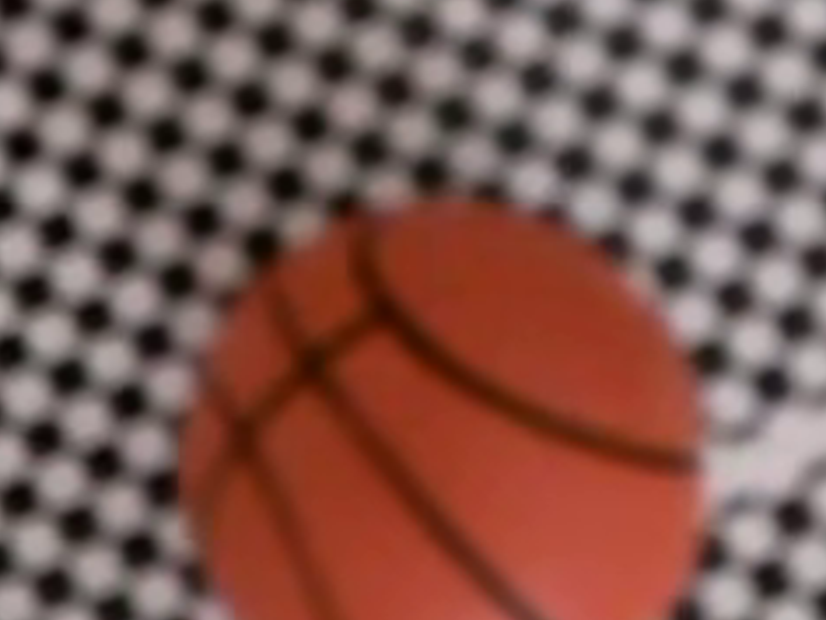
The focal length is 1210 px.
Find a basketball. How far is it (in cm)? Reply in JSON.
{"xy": [442, 499], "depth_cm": 13.2}
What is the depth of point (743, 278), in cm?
19.4
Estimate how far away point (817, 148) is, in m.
0.193
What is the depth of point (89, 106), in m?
0.193
